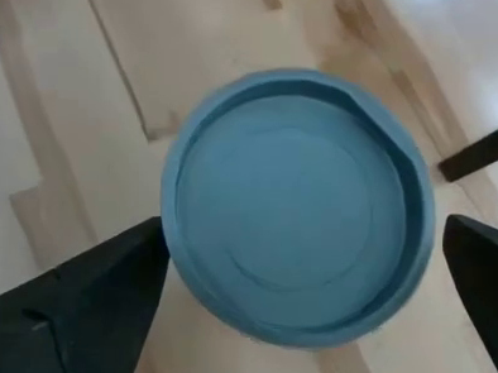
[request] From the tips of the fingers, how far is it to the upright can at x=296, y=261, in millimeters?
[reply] 17
